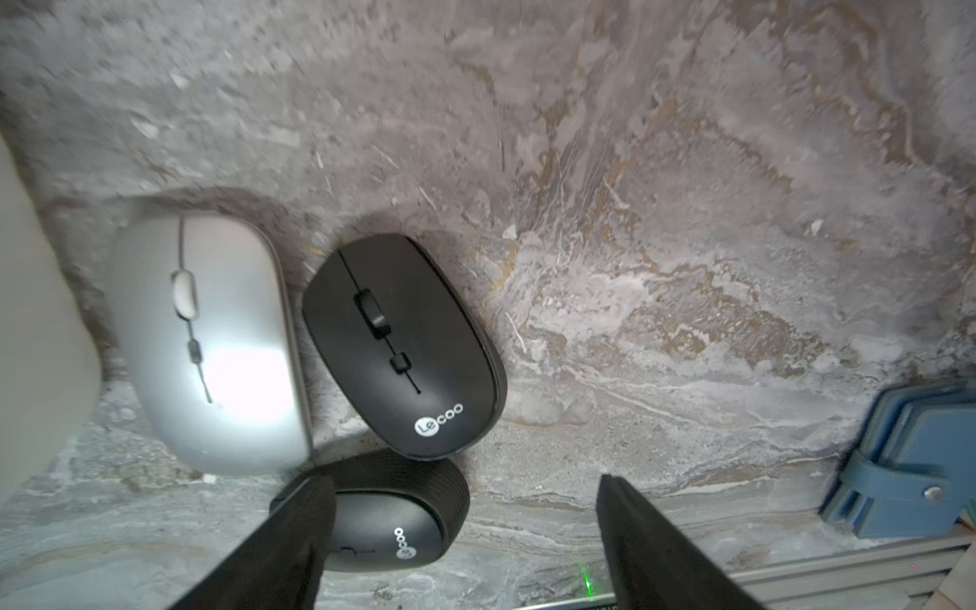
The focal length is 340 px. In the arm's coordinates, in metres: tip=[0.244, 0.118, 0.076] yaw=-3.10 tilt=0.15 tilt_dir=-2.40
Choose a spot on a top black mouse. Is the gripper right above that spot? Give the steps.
Top black mouse: at (412, 359)
Going straight down, the gripper lands at: (458, 401)
Gap right in the image: about -0.017 m
Gap up in the image: about 0.018 m
Image right, in the arm's axes = (cos(yaw), sin(yaw)) = (cos(-3.10), sin(-3.10)) = (-0.999, -0.042)
Image up, in the arm's axes = (-sin(yaw), cos(yaw)) = (0.042, -0.999)
Move = gap right * image right + gap up * image up = -0.017 * (-0.999, -0.042) + 0.018 * (0.042, -0.999) = (0.018, -0.017) m
New position = tip + move = (0.244, 0.118) + (0.018, -0.017) = (0.262, 0.101) m
Distance to move = sqrt(0.018^2 + (-0.017)^2) = 0.025 m
Lined up (within 0.02 m)? 0.025 >= 0.02, so no
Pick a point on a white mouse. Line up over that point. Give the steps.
White mouse: at (198, 303)
Going straight down, the gripper lands at: (458, 401)
Gap right in the image: about -0.088 m
Gap up in the image: about 0.039 m
Image right, in the arm's axes = (cos(yaw), sin(yaw)) = (cos(-3.10), sin(-3.10)) = (-0.999, -0.042)
Image up, in the arm's axes = (-sin(yaw), cos(yaw)) = (0.042, -0.999)
Move = gap right * image right + gap up * image up = -0.088 * (-0.999, -0.042) + 0.039 * (0.042, -0.999) = (0.090, -0.035) m
New position = tip + move = (0.244, 0.118) + (0.090, -0.035) = (0.334, 0.083) m
Distance to move = sqrt(0.090^2 + (-0.035)^2) = 0.097 m
Lined up before moving (within 0.02 m)? 0.097 >= 0.02, so no
